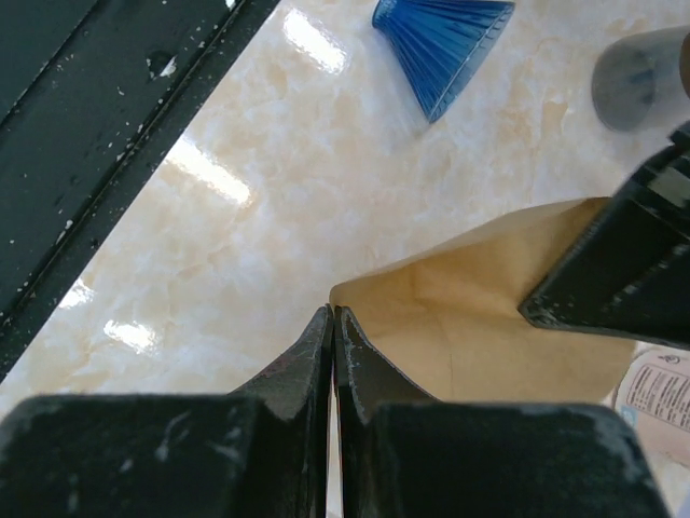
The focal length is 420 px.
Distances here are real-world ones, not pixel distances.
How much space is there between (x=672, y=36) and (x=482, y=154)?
6.96 inches

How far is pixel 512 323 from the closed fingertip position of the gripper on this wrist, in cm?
8.4

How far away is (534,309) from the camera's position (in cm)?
18.0

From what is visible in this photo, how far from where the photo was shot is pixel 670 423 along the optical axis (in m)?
0.400

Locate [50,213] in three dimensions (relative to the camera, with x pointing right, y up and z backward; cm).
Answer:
(-18.8, 3.1, -26.6)

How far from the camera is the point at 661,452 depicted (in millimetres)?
422

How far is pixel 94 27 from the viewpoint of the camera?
0.857ft

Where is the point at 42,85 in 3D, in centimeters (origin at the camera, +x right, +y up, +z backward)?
(-18.6, 10.8, -25.7)

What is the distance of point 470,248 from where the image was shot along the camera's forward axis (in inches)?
7.06

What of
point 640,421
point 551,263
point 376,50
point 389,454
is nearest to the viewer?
point 389,454

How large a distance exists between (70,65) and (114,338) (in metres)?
0.178

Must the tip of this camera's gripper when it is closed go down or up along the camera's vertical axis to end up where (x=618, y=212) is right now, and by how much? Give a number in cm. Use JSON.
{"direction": "up", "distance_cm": 3.7}

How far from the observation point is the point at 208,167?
29.7cm

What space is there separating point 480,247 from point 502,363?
4.8 centimetres

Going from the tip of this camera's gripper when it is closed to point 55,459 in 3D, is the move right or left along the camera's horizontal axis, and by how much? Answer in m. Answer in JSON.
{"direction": "left", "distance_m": 0.018}

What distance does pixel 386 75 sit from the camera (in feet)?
1.089

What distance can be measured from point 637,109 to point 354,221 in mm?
301

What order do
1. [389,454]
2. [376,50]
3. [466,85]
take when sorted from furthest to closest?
[466,85] → [376,50] → [389,454]

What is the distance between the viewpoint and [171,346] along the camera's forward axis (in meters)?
0.302

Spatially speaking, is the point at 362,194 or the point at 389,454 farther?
the point at 362,194

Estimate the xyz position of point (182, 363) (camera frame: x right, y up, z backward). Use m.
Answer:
(-0.118, -0.073, -0.306)

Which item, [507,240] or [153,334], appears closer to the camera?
[507,240]

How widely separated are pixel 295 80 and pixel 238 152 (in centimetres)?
6.9

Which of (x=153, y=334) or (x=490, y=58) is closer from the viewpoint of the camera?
(x=153, y=334)

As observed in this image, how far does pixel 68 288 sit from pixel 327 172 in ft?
0.645

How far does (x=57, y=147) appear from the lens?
26.3cm

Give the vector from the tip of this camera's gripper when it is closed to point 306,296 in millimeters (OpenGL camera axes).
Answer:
(-26, -6, -182)
